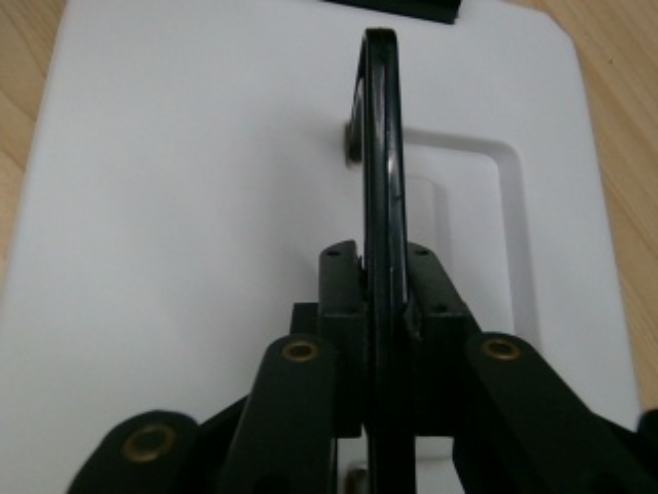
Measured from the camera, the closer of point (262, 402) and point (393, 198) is point (262, 402).
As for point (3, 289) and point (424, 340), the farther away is point (3, 289).
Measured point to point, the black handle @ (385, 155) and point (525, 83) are 0.099 m apart.
